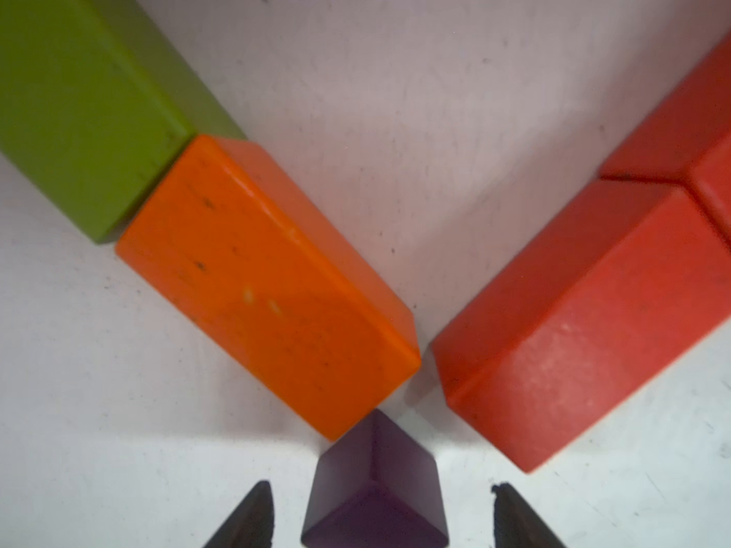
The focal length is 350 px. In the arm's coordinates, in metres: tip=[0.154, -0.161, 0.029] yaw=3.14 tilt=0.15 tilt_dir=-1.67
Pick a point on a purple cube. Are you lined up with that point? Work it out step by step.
Purple cube: at (374, 522)
Going straight down, the gripper lands at: (378, 501)
Error right in the picture ≈ -0.001 m
Error up in the picture ≈ 0.002 m
Picture right, in the arm's axes = (cos(yaw), sin(yaw)) = (cos(3.14), sin(3.14)) = (-1.000, 0.002)
Picture up, in the arm's axes = (-sin(yaw), cos(yaw)) = (-0.002, -1.000)
Move = error right × picture right + error up × picture up = -0.001 × (-1.000, 0.002) + 0.002 × (-0.002, -1.000) = (0.001, -0.002) m
Goal = tip + move = (0.154, -0.161) + (0.001, -0.002) = (0.155, -0.163) m
Length of the move = √(0.001² + (-0.002)²) = 0.002 m
Lined up (within 0.02 m)? 0.002 < 0.02, so yes
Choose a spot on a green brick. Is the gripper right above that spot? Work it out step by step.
Green brick: at (67, 76)
Going straight down, the gripper lands at: (378, 501)
Error right in the picture ≈ -0.051 m
Error up in the picture ≈ 0.094 m
Picture right, in the arm's axes = (cos(yaw), sin(yaw)) = (cos(3.14), sin(3.14)) = (-1.000, 0.002)
Picture up, in the arm's axes = (-sin(yaw), cos(yaw)) = (-0.002, -1.000)
Move = error right × picture right + error up × picture up = -0.051 × (-1.000, 0.002) + 0.094 × (-0.002, -1.000) = (0.051, -0.094) m
Goal = tip + move = (0.154, -0.161) + (0.051, -0.094) = (0.205, -0.255) m
Length of the move = √(0.051² + (-0.094)²) = 0.107 m
Lined up (within 0.02 m)? 0.107 ≥ 0.02, so no
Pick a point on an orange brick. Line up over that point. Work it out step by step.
Orange brick: at (229, 240)
Going straight down, the gripper lands at: (378, 501)
Error right in the picture ≈ -0.028 m
Error up in the picture ≈ 0.069 m
Picture right, in the arm's axes = (cos(yaw), sin(yaw)) = (cos(3.14), sin(3.14)) = (-1.000, 0.002)
Picture up, in the arm's axes = (-sin(yaw), cos(yaw)) = (-0.002, -1.000)
Move = error right × picture right + error up × picture up = -0.028 × (-1.000, 0.002) + 0.069 × (-0.002, -1.000) = (0.028, -0.069) m
Goal = tip + move = (0.154, -0.161) + (0.028, -0.069) = (0.182, -0.230) m
Length of the move = √(0.028² + (-0.069)²) = 0.074 m
Lined up before the move (within 0.02 m)? 0.074 ≥ 0.02, so no
